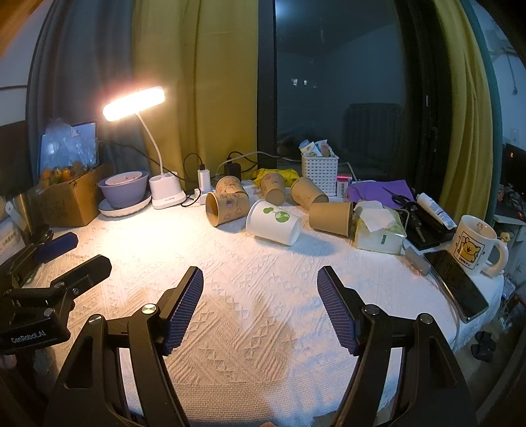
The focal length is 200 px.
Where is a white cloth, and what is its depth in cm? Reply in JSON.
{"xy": [260, 353], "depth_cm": 17.6}
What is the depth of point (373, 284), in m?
0.252
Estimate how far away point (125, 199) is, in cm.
46.4
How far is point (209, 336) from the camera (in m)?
0.194
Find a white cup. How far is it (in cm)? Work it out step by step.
Pixel: (267, 221)
Edge pixels: (266, 238), (281, 208)
Apparent span = sqrt((281 - 266)^2 + (238 - 208)^2) = 34 px
Actual span: about 5.8 cm
Distance = focal length * actual span / apparent span = 200 * 5.8 / 34 = 34.1 cm
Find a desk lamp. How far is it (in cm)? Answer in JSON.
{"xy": [165, 186], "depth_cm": 53.9}
